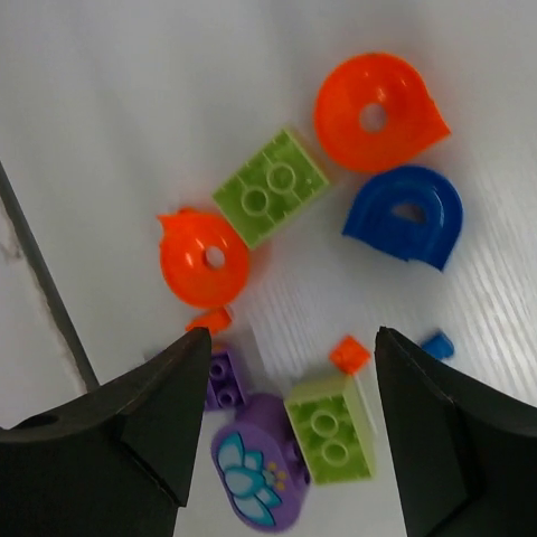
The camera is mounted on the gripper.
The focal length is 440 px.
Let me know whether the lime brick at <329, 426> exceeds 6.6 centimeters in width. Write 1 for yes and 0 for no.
0
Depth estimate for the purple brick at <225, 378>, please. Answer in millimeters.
roughly 226 millimeters
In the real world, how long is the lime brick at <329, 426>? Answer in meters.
roughly 0.052 meters
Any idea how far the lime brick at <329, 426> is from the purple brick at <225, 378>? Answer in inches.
roughly 2.3 inches
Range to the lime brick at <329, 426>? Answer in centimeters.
roughly 21.3 centimeters
